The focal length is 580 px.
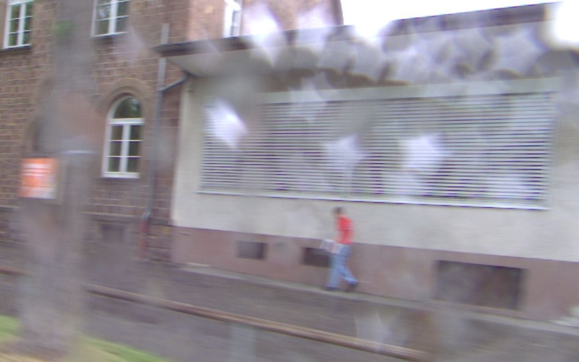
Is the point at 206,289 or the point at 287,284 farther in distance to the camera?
the point at 287,284

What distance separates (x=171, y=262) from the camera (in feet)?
47.3

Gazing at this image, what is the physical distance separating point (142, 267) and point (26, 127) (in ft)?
23.3

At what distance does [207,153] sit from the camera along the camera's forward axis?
14425 millimetres

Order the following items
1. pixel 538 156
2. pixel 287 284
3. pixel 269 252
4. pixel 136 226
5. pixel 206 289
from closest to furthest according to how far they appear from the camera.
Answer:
pixel 206 289
pixel 538 156
pixel 287 284
pixel 269 252
pixel 136 226

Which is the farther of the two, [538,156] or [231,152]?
[231,152]

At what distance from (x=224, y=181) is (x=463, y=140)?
5.33 m

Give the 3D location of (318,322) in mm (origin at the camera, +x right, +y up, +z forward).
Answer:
(428, -2045, 8704)

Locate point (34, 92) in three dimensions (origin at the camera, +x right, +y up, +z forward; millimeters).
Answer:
(-7770, 2646, 17033)

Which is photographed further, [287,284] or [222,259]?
[222,259]

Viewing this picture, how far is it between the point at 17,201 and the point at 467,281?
1288 centimetres

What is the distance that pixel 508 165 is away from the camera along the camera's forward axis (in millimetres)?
11930

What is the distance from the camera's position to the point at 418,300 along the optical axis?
1217cm

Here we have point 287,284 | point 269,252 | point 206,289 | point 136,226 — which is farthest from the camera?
point 136,226

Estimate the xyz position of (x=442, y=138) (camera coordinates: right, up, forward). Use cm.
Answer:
(300, 79, 1244)

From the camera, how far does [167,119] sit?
49.4 feet

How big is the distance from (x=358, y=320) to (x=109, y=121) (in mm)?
9862

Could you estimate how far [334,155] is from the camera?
13257 millimetres

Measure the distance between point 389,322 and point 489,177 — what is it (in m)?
4.12

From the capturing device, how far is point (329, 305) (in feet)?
33.8

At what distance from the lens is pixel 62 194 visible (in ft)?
14.3

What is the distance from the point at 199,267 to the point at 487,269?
6.35 m

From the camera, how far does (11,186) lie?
16992mm
